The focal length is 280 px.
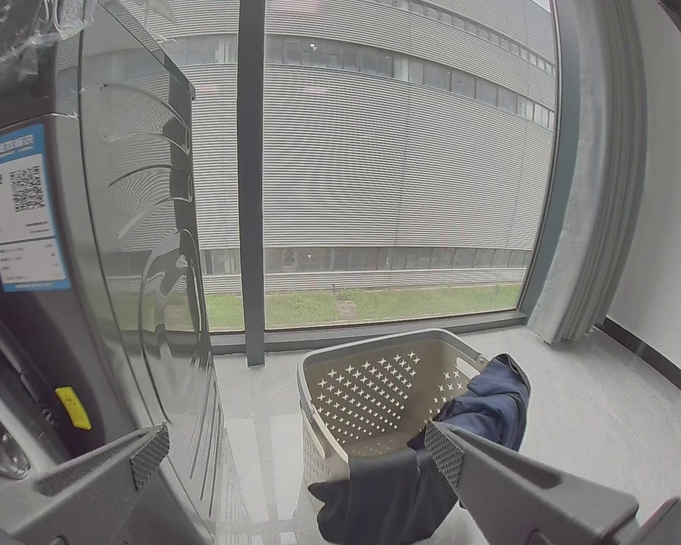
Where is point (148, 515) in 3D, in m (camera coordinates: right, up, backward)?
(-0.256, -0.344, -0.241)

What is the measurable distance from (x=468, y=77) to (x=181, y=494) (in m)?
1.480

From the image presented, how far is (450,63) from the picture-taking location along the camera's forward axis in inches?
35.98

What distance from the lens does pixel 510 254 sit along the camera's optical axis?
1.344m

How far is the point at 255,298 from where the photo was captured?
2.762 ft

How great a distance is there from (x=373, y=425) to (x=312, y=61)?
1.113 meters

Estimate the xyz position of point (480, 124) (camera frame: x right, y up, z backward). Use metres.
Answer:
(0.596, 0.611, -1.042)

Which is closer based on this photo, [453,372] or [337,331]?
[453,372]

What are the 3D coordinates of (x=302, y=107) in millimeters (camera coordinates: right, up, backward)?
(-109, 544, -829)

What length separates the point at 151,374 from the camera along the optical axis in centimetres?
23.3

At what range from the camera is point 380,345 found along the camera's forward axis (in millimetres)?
564

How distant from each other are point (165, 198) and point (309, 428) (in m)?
0.402

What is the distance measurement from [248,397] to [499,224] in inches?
51.33

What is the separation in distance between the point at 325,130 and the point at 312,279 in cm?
54.1

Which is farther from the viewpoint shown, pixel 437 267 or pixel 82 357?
pixel 437 267

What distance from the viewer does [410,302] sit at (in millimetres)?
1245

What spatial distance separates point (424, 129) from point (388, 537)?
1160 millimetres

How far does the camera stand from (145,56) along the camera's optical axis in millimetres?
201

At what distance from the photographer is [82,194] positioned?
0.428 feet

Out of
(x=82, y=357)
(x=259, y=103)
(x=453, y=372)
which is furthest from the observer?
(x=259, y=103)

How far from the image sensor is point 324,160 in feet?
3.000

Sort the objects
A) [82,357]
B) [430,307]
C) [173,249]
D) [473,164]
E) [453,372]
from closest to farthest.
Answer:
[82,357], [173,249], [453,372], [473,164], [430,307]

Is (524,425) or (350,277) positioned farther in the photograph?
(350,277)
